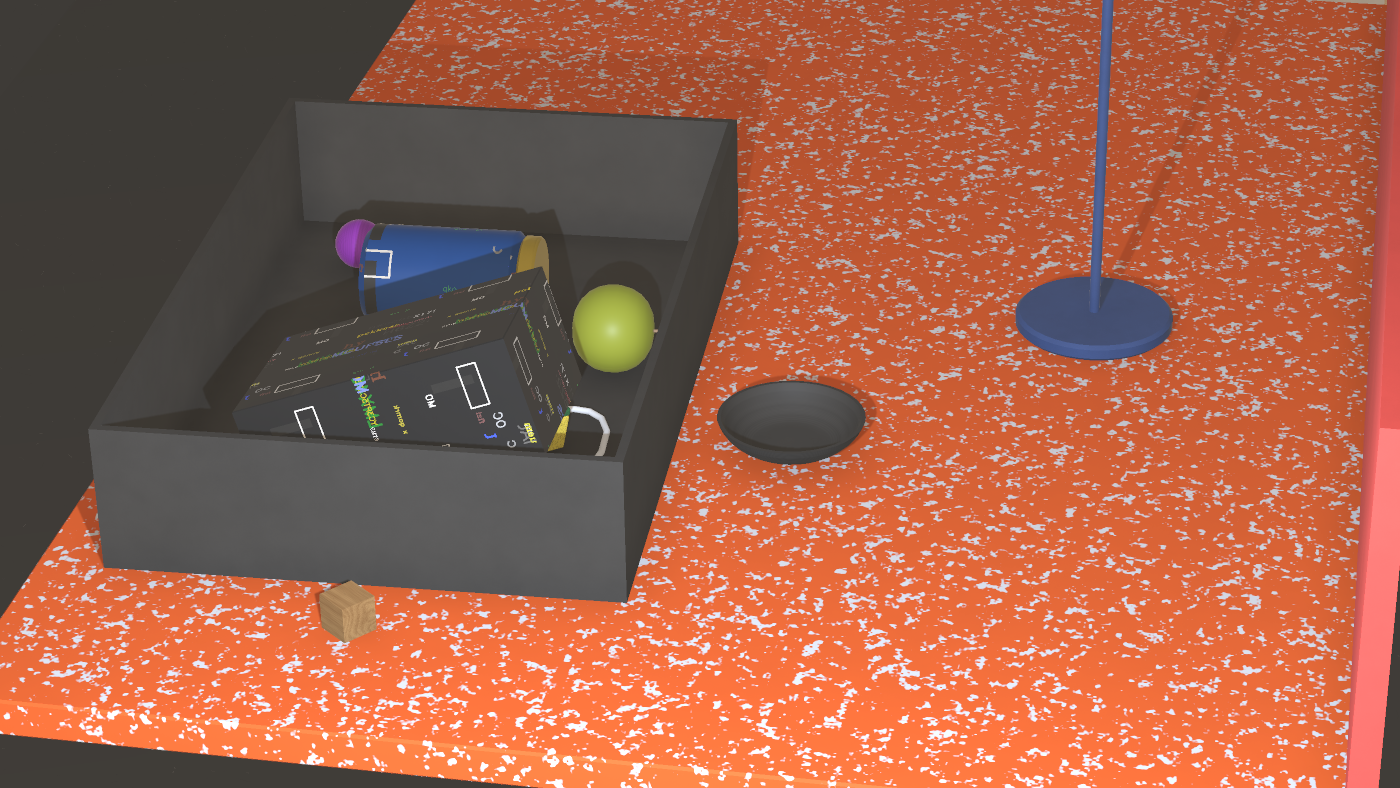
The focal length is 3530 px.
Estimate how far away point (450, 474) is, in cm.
257.8
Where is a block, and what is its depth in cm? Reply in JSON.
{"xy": [348, 611], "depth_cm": 255.7}
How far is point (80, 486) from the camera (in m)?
4.288
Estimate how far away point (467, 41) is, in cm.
353.2
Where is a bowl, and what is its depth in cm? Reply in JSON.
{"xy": [791, 421], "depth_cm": 283.6}
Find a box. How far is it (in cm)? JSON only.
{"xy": [426, 373], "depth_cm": 260.1}
